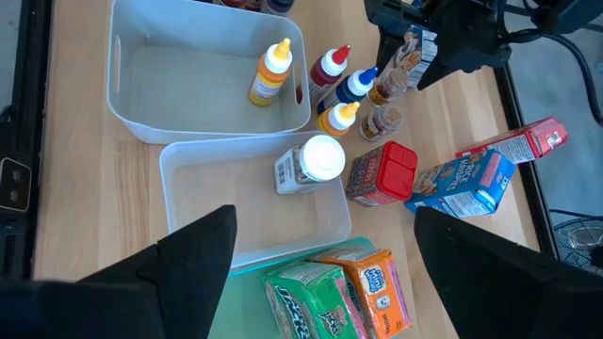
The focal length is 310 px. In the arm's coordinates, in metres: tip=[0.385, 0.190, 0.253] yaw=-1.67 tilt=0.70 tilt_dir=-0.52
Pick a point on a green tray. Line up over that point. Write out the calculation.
Green tray: at (243, 319)
Where the gripper would land: (234, 242)
Offset right in the image ≈ 0.015 m
Offset up in the image ≈ -0.082 m
Image right, in the arm's axes = (cos(yaw), sin(yaw)) = (cos(-1.67), sin(-1.67)) = (-0.099, -0.995)
Image up, in the arm's axes = (-sin(yaw), cos(yaw)) = (0.995, -0.099)
Move = offset right × image right + offset up × image up = 0.015 × (-0.099, -0.995) + (-0.082) × (0.995, -0.099) = (-0.083, -0.007) m
New position = tip + move = (0.385, 0.190) + (-0.083, -0.007) = (0.302, 0.183) m
Distance to move = √((-0.083)² + (-0.007)²) = 0.083 m
Lined up already (within 0.02 m)? 0.083 ≥ 0.02, so no
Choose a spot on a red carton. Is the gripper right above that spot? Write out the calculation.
Red carton: at (526, 142)
Where the gripper would land: (234, 242)
Offset right in the image ≈ 0.366 m
Offset up in the image ≈ 0.131 m
Image right, in the arm's axes = (cos(yaw), sin(yaw)) = (cos(-1.67), sin(-1.67)) = (-0.099, -0.995)
Image up, in the arm's axes = (-sin(yaw), cos(yaw)) = (0.995, -0.099)
Move = offset right × image right + offset up × image up = 0.366 × (-0.099, -0.995) + 0.131 × (0.995, -0.099) = (0.094, -0.377) m
New position = tip + move = (0.385, 0.190) + (0.094, -0.377) = (0.479, -0.187) m
Distance to move = √(0.094² + (-0.377)²) = 0.389 m
Lined up (within 0.02 m)? 0.389 ≥ 0.02, so no
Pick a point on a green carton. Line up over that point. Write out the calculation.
Green carton: at (315, 312)
Where the gripper would land: (234, 242)
Offset right in the image ≈ 0.052 m
Offset up in the image ≈ -0.057 m
Image right, in the arm's axes = (cos(yaw), sin(yaw)) = (cos(-1.67), sin(-1.67)) = (-0.099, -0.995)
Image up, in the arm's axes = (-sin(yaw), cos(yaw)) = (0.995, -0.099)
Move = offset right × image right + offset up × image up = 0.052 × (-0.099, -0.995) + (-0.057) × (0.995, -0.099) = (-0.062, -0.046) m
New position = tip + move = (0.385, 0.190) + (-0.062, -0.046) = (0.323, 0.144) m
Distance to move = √((-0.062)² + (-0.046)²) = 0.077 m
Lined up already (within 0.02 m)? 0.077 ≥ 0.02, so no
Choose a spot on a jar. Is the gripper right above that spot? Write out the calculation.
Jar: at (311, 164)
Where the gripper would land: (234, 242)
Offset right in the image ≈ 0.056 m
Offset up in the image ≈ 0.071 m
Image right, in the arm's axes = (cos(yaw), sin(yaw)) = (cos(-1.67), sin(-1.67)) = (-0.099, -0.995)
Image up, in the arm's axes = (-sin(yaw), cos(yaw)) = (0.995, -0.099)
Move = offset right × image right + offset up × image up = 0.056 × (-0.099, -0.995) + 0.071 × (0.995, -0.099) = (0.065, -0.063) m
New position = tip + move = (0.385, 0.190) + (0.065, -0.063) = (0.450, 0.127) m
Distance to move = √(0.065² + (-0.063)²) = 0.091 m
Lined up (within 0.02 m)? 0.091 ≥ 0.02, so no
